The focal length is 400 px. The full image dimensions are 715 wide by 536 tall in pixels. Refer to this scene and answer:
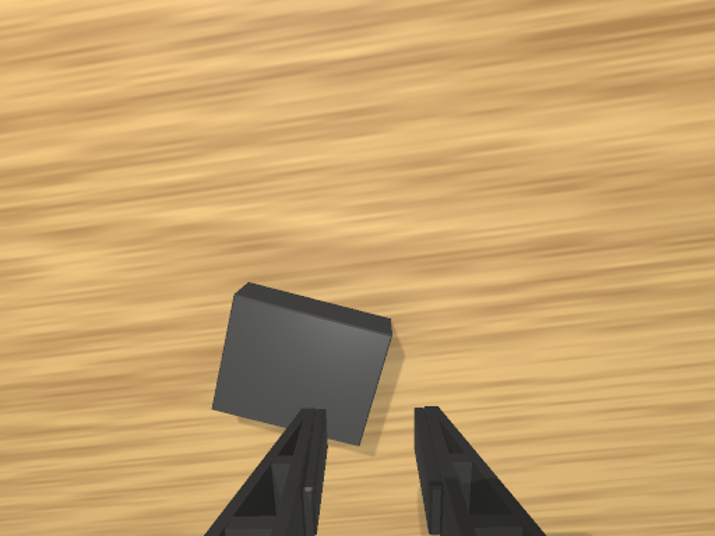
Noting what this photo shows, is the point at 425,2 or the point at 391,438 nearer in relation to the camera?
the point at 425,2

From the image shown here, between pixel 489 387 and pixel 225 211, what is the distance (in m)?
0.170

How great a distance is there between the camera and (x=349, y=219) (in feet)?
0.672

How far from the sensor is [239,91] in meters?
0.193

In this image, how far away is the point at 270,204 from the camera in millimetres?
205

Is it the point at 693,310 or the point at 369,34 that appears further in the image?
the point at 693,310

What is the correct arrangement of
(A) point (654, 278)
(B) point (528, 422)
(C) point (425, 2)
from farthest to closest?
(B) point (528, 422) → (A) point (654, 278) → (C) point (425, 2)

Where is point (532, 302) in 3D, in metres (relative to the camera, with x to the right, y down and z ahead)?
(0.091, 0.018, 0.211)

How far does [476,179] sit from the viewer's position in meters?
0.198

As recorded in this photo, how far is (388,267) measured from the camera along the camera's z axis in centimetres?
21.0

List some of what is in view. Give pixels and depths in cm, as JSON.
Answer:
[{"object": "box", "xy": [300, 360], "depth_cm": 19.7}]

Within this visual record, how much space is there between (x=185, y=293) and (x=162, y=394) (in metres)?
0.063

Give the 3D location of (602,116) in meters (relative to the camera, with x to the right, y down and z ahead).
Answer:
(0.115, -0.071, 0.190)

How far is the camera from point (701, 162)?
19.2cm

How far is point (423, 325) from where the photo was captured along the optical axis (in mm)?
216

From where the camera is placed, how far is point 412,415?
0.749 feet

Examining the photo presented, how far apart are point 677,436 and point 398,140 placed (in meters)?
0.224

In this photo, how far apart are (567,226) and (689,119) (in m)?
0.071
